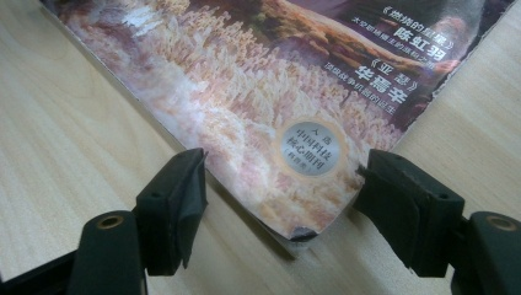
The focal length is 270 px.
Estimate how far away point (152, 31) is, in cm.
13.3
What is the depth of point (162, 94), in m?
0.107
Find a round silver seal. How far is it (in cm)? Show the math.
Pixel: (310, 144)
Endpoints: (280, 148), (339, 148)
Size in the image = 339 - 280 = 59 px
Physical size ≈ 2.1 cm
Distance from the camera = focal length × physical size / size in the image = 270 × 2.1 / 59 = 9.6 cm
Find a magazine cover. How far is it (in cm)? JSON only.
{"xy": [288, 84], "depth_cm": 10.6}
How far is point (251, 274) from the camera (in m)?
0.099
